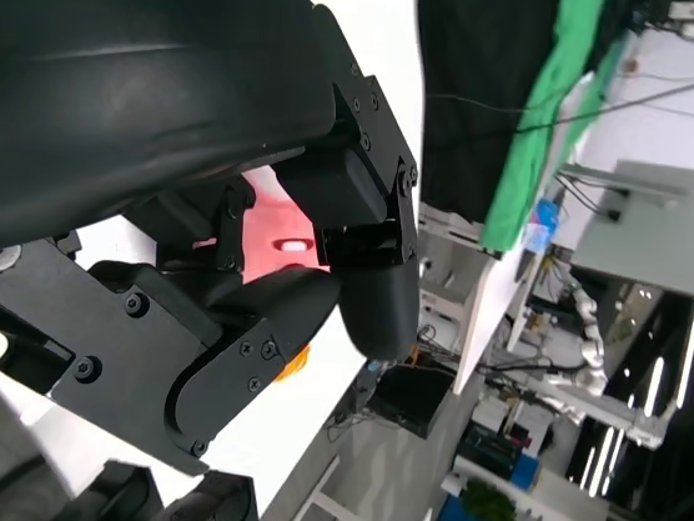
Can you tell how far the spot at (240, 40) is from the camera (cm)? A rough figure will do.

7 cm

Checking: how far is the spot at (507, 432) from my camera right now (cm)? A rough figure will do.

596 cm

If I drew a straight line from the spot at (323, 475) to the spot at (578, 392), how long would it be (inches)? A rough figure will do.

61 in

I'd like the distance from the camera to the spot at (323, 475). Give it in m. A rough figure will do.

2.99 m

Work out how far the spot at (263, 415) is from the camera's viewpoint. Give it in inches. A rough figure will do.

23 in

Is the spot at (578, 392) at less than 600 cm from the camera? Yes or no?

yes

